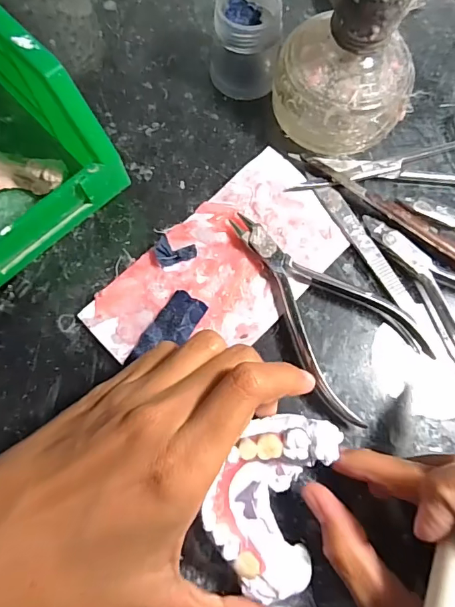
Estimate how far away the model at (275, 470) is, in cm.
18.7
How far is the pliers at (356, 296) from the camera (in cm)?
22.9
